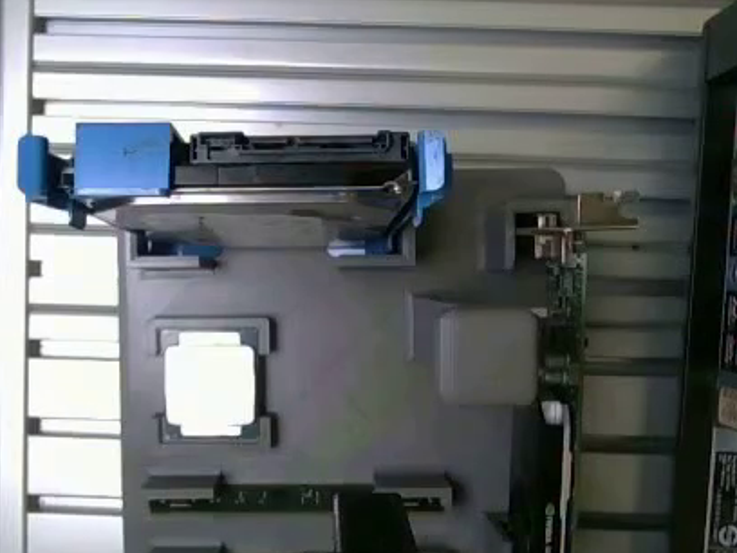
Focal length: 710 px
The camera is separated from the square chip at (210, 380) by 0.33 meters.
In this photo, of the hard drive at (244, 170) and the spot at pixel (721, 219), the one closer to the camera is the hard drive at (244, 170).
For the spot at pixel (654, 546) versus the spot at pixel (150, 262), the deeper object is the spot at pixel (654, 546).
